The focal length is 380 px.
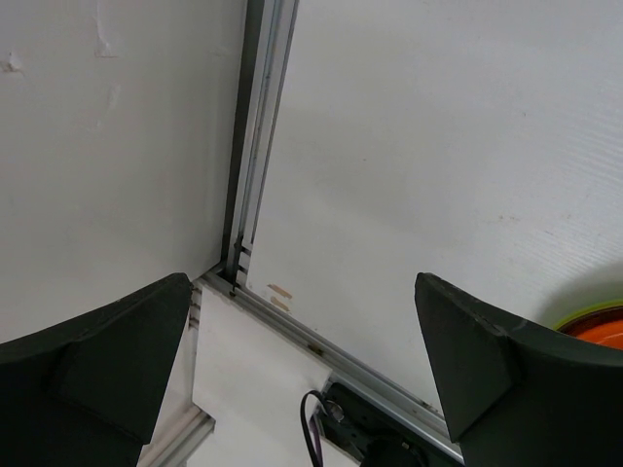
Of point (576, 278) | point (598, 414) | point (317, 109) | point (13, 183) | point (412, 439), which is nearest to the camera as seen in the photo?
point (598, 414)

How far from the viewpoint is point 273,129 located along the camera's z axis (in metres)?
0.34

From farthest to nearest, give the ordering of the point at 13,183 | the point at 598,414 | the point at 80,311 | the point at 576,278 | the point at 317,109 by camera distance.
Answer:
the point at 80,311, the point at 317,109, the point at 576,278, the point at 13,183, the point at 598,414

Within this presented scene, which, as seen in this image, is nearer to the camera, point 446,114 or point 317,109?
point 446,114

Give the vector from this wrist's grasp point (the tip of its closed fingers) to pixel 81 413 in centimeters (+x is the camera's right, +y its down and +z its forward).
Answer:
(-4.4, 2.1, -6.9)

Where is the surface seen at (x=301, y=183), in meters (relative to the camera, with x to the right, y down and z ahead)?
(-0.012, -0.051, 0.347)

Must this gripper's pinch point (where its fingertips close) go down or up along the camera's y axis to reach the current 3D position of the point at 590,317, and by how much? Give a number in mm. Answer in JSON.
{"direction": "down", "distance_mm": 37}

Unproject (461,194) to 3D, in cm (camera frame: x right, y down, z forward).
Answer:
(10.8, -3.3, 27.7)

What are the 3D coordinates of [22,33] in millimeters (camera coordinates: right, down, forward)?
(-162, -114, 210)

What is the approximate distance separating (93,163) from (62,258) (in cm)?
7.9

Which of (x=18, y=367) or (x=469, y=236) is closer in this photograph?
(x=18, y=367)

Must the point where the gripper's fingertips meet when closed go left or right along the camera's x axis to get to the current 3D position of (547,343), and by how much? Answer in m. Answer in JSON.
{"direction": "right", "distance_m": 0.053}

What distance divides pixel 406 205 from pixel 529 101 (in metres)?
0.11

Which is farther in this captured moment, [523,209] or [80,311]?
[80,311]

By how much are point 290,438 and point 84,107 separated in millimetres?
473

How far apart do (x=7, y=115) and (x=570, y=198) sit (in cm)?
34.9

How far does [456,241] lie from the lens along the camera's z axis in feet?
0.97

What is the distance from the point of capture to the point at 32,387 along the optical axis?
0.07 meters

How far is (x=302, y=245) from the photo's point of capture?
0.38 meters

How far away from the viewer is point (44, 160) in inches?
9.87

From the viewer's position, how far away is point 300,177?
1.130 feet

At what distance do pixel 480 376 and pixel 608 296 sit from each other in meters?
0.23

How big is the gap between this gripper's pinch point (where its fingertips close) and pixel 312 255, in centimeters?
22.5

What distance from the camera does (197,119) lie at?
0.37 metres

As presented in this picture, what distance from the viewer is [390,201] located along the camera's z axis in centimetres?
30.9

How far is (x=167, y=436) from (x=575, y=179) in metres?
0.64

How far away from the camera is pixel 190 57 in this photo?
0.33 meters
